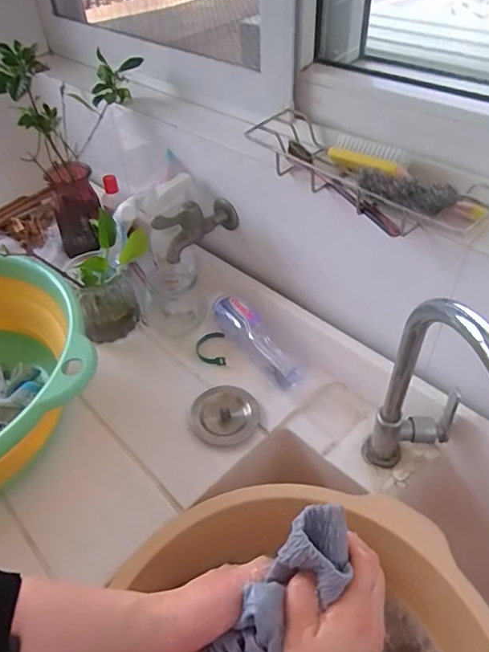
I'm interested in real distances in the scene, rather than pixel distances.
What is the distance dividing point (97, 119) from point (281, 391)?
20.11 inches

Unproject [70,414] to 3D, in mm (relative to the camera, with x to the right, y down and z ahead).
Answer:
(-210, 107, 585)

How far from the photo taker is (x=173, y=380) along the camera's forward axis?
67.9cm

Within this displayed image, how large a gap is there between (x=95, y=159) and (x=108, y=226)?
28.8 cm

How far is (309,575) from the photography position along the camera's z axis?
36.2 cm

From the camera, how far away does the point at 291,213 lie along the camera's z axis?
71.0 cm

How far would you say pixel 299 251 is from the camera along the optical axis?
2.450 feet

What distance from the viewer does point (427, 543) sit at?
19.68 inches

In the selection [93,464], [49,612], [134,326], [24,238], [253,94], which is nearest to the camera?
[49,612]

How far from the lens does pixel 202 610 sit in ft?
1.164

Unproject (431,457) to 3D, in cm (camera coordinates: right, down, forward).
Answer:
(22.1, 15.5, 58.1)

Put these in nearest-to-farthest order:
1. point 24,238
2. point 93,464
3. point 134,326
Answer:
point 93,464 < point 134,326 < point 24,238

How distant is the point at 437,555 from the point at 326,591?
0.654ft

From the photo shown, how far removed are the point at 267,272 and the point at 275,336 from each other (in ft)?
0.544

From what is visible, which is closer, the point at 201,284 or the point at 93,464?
the point at 93,464

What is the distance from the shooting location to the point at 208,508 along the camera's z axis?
52.1cm

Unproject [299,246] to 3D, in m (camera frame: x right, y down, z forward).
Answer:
(0.083, -0.122, 0.742)

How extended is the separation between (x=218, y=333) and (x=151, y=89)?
404 mm

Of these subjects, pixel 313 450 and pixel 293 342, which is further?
pixel 293 342

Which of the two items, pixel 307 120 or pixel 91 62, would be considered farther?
pixel 91 62

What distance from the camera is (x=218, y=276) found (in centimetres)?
72.3

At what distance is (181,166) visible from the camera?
710mm

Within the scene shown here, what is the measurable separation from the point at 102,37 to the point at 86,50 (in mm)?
56
